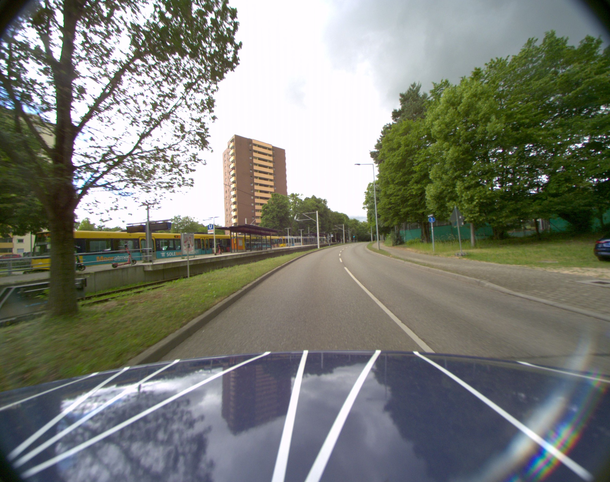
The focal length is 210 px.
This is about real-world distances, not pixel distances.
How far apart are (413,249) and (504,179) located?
810cm

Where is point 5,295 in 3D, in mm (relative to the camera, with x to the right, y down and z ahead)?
(-9103, 1587, 6474)

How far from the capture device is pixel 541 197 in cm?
1370

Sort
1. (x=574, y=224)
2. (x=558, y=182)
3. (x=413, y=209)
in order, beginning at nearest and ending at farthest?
(x=558, y=182)
(x=574, y=224)
(x=413, y=209)

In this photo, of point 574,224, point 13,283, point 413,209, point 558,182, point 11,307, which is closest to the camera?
point 11,307

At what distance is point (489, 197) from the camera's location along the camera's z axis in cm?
1334

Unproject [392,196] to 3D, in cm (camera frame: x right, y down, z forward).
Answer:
(1002, -544, 2478)

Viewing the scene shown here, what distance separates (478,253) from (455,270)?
17.8 ft

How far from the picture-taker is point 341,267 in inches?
482

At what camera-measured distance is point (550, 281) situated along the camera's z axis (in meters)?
6.37

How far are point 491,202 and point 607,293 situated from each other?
10.6m

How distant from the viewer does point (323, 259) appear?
56.0 ft

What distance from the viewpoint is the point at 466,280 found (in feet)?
23.5

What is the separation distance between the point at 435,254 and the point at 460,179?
5.39 meters

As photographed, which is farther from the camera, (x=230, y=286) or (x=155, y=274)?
(x=155, y=274)

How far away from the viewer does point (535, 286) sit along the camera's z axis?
6.03 metres

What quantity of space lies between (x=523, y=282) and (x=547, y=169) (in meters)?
13.3

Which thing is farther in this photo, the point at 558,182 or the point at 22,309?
the point at 558,182

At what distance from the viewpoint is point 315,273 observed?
34.2 feet

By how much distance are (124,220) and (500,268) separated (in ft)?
43.5

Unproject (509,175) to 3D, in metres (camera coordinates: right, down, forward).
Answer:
(13.14, -4.39, 13.82)

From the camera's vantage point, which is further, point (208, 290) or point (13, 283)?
point (13, 283)

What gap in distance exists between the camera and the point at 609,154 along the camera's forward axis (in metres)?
12.0
